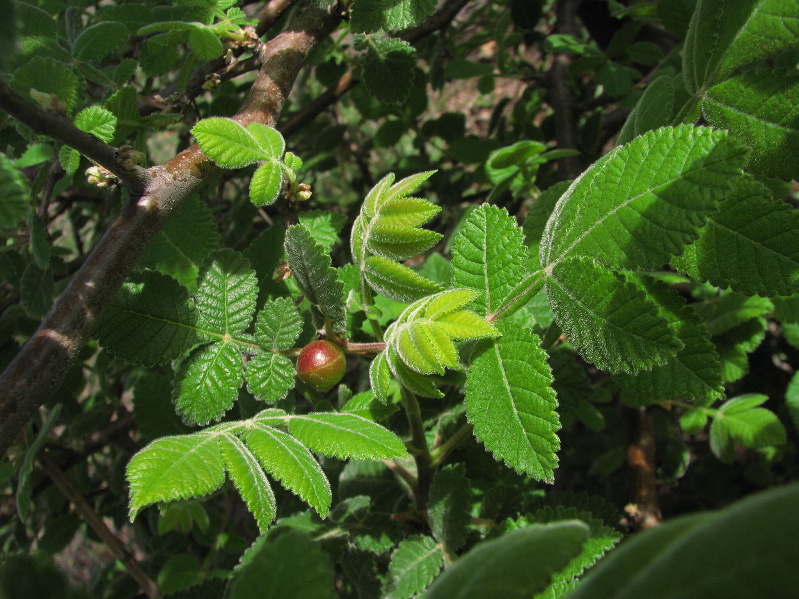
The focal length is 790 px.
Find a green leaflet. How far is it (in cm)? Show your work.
Pixel: (645, 199)
Edges: (541, 258), (739, 144)
Size in pixels = sqrt((739 - 541)**2 + (258 - 144)**2) = 228 px
True size ~ 3.4 cm
Depth = focal length * true size / size in pixels = 790 * 3.4 / 228 = 11.8 cm
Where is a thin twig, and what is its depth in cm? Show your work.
Pixel: (642, 471)
Edges: (641, 409), (645, 527)
Size in pixels = sqrt((645 - 641)**2 + (527 - 409)**2) = 118 px
True size ~ 3.2 cm
Depth = focal length * true size / size in pixels = 790 * 3.2 / 118 = 21.4 cm
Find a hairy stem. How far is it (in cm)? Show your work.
Pixel: (419, 450)
Edges: (411, 392), (425, 509)
Size in pixels = sqrt((425 - 411)**2 + (509 - 392)**2) = 118 px
True size ~ 2.4 cm
Depth = focal length * true size / size in pixels = 790 * 2.4 / 118 = 16.1 cm
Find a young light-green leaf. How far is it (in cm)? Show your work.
Pixel: (514, 402)
Edges: (499, 325), (531, 477)
Size in pixels = sqrt((531 - 499)**2 + (477 - 325)**2) = 155 px
True size ~ 2.4 cm
Depth = focal length * true size / size in pixels = 790 * 2.4 / 155 = 12.2 cm
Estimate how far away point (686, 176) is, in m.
0.113
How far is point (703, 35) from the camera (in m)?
0.132
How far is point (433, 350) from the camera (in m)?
0.120
